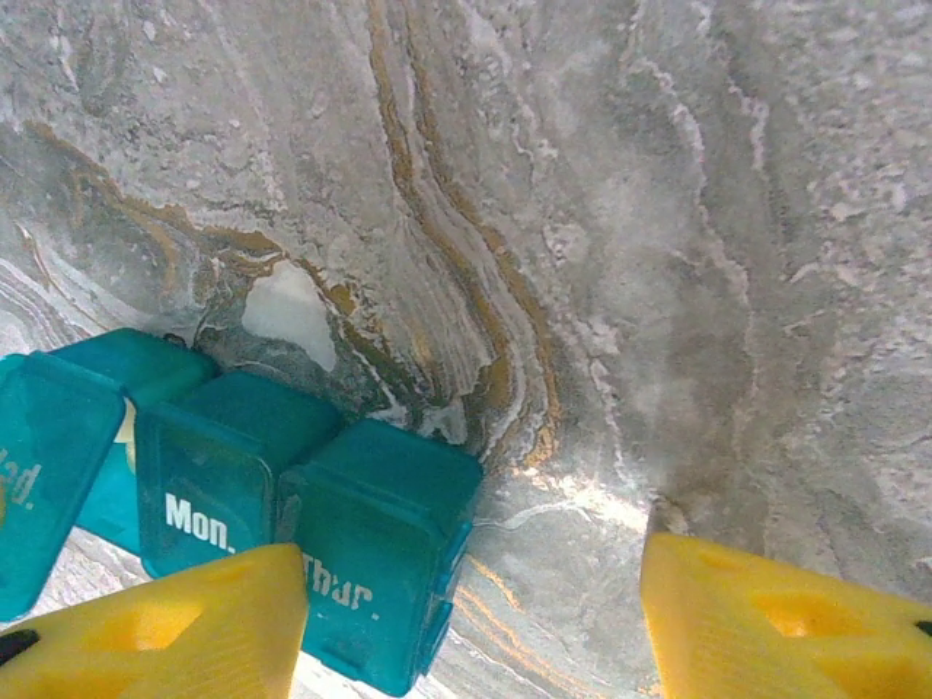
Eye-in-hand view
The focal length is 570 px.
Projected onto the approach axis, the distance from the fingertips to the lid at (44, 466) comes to 0.7 centimeters.
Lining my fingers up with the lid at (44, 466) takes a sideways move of 7.1 centimeters left.
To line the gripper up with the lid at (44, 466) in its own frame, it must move 1.4 centimeters up.
